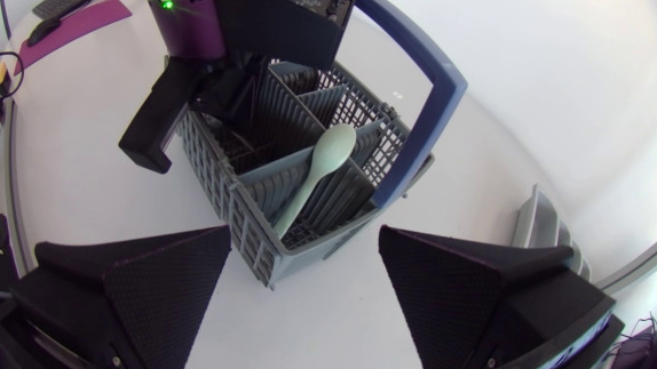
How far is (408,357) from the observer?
0.721 ft

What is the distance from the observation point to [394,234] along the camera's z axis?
0.317ft

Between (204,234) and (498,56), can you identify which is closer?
(204,234)

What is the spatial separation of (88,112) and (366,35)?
0.64 meters

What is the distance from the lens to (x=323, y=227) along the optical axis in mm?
258

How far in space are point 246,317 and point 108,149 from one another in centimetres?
25.3

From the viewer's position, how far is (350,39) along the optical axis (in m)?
0.56

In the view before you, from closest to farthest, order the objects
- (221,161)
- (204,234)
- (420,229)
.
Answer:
1. (204,234)
2. (221,161)
3. (420,229)

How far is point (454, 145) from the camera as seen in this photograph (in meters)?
0.44

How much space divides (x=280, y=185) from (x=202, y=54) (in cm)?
10.8

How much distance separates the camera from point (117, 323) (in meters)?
0.04

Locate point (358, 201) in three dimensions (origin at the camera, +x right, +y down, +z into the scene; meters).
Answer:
(0.025, 0.014, 0.210)

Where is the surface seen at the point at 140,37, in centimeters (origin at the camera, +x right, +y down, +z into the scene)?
(-37.2, -29.0, 35.4)

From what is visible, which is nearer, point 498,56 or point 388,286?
point 388,286

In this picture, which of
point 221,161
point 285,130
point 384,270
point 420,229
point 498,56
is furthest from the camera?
point 498,56

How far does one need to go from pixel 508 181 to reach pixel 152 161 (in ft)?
1.88

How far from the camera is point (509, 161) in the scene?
493 mm

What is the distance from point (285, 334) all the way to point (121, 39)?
58.4 centimetres

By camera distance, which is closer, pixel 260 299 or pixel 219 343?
pixel 219 343

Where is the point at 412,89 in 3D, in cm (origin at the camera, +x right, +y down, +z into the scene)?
(18.0, -19.6, 50.1)

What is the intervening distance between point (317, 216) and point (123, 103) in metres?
0.31

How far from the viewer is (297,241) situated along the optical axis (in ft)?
0.83

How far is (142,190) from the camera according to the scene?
0.23 m
